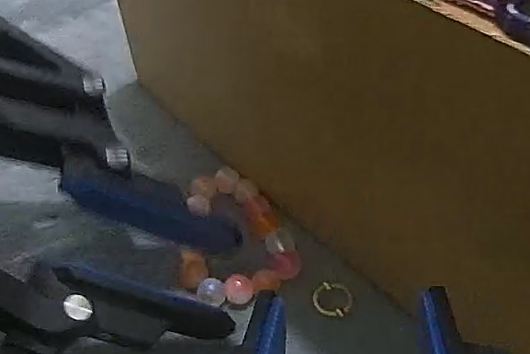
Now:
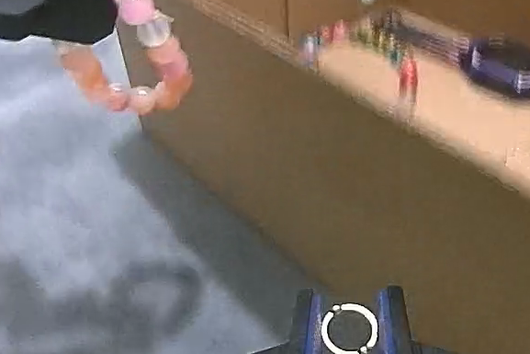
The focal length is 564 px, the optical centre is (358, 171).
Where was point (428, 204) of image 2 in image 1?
[468, 136]
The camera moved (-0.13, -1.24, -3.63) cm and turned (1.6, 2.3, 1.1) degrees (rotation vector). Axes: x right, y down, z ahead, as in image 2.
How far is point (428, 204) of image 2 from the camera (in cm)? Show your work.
Match in image 1: (468, 136)
Lens distortion: small
With the camera's turn undone = (468, 136) rotated by (-1.6, -2.3, -1.1) degrees = (444, 150)
Disparity in y = 150 - 204 = -54 px
Pixels from centre = 150 - 171 = -21 px
Depth = (focal length * move down - pixels from centre * move ahead) / disparity = (564 * (-1.24) - (-21) * (-3.63)) / (-54) = (-699.36 - 76.23) / (-54) = -775.59 / (-54) = 14.4 cm
